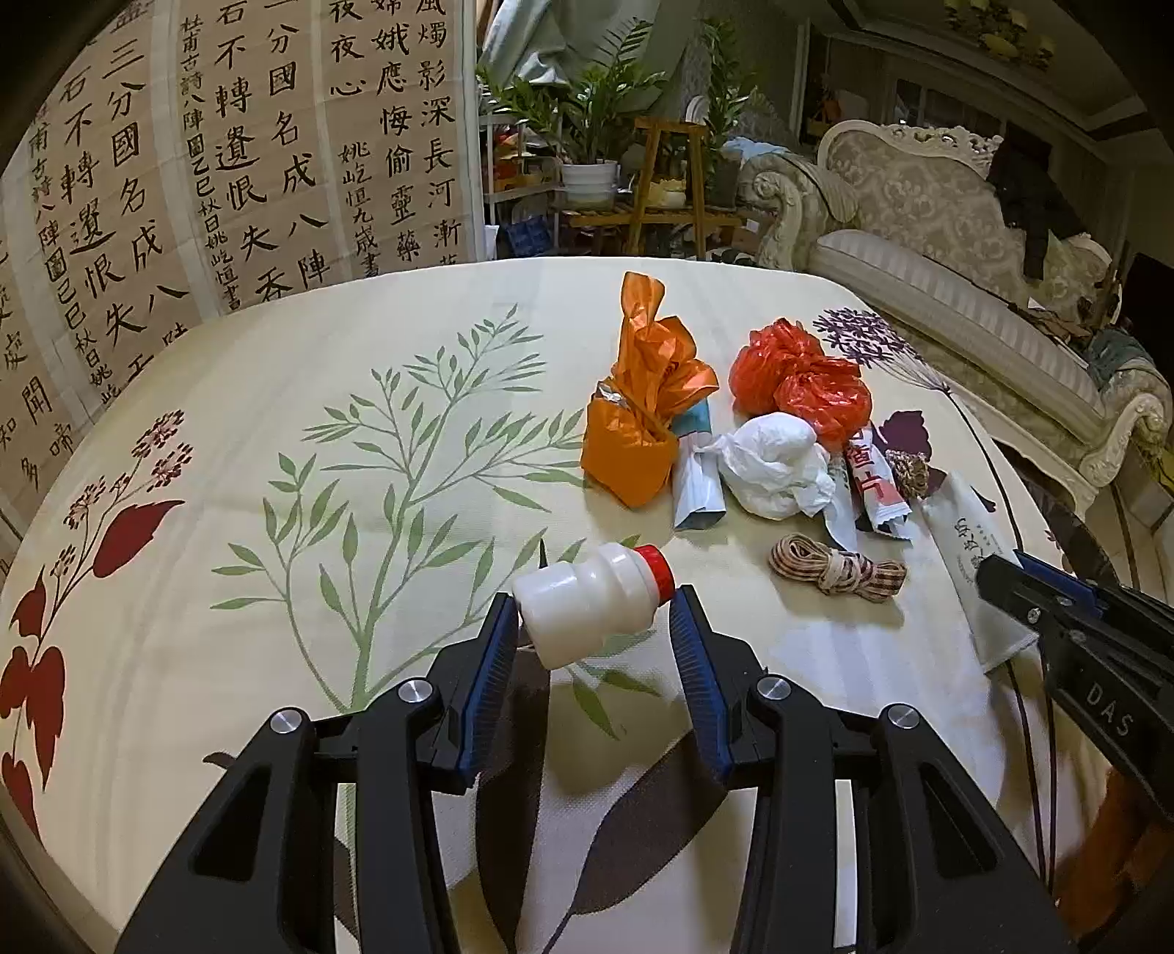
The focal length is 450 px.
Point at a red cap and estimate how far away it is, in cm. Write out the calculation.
Pixel: (657, 574)
Edges: (645, 545), (670, 597)
Span in the image = sqrt((670 - 645)**2 + (597 - 545)**2) = 58 px
Real span ~ 1.6 cm
Depth = focal length * real span / span in the image = 450 * 1.6 / 58 = 12.4 cm
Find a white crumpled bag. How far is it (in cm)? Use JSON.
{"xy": [771, 463], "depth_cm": 15.7}
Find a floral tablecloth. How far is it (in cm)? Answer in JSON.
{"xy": [294, 441], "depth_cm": 20.6}
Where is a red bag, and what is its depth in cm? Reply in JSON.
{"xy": [800, 382], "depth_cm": 18.2}
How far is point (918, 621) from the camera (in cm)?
14.2
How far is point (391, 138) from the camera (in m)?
0.62
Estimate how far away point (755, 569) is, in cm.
16.1
